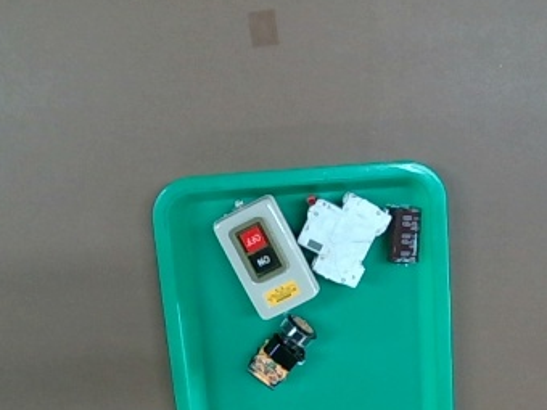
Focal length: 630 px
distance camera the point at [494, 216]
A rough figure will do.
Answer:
58cm
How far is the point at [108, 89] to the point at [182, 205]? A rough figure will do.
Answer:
12cm
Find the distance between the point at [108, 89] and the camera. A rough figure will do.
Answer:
59cm
